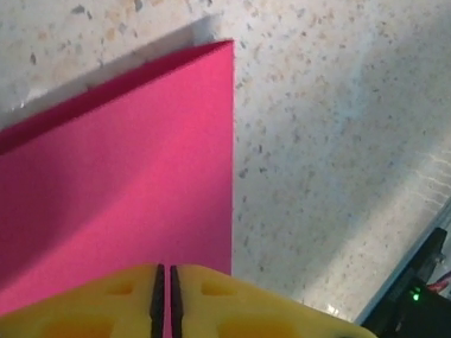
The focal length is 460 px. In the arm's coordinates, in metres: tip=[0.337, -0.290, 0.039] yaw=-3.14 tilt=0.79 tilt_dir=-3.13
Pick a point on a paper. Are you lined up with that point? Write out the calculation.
Paper: pixel (112, 182)
Where the gripper would land if it went straight down: (102, 235)
Gap right in the picture ≈ 0.003 m
Gap up in the picture ≈ 0.013 m
Picture right, in the arm's axes = (cos(yaw), sin(yaw)) = (cos(-3.14), sin(-3.14)) = (-1.000, -0.002)
Picture up, in the arm's axes = (-sin(yaw), cos(yaw)) = (0.002, -1.000)
Move = gap right × picture right + gap up × picture up = 0.003 × (-1.000, -0.002) + 0.013 × (0.002, -1.000) = (-0.003, -0.013) m
Target = tip + move = (0.337, -0.290) + (-0.003, -0.013) = (0.334, -0.303) m
Distance to move = √((-0.003)² + (-0.013)²) = 0.013 m
Lined up (within 0.02 m)? 0.013 < 0.02, so yes
